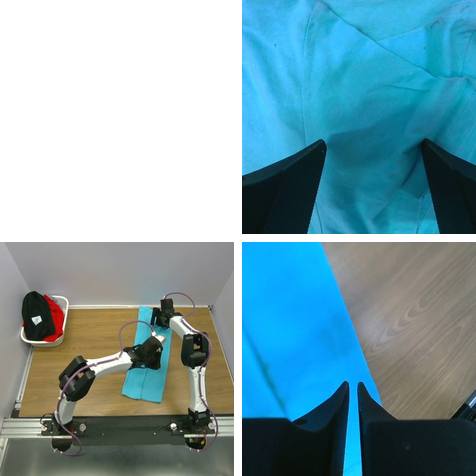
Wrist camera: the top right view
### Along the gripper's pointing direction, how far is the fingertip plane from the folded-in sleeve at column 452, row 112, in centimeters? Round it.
1 centimeter.

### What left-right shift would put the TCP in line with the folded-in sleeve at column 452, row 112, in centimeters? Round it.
6 centimeters right.

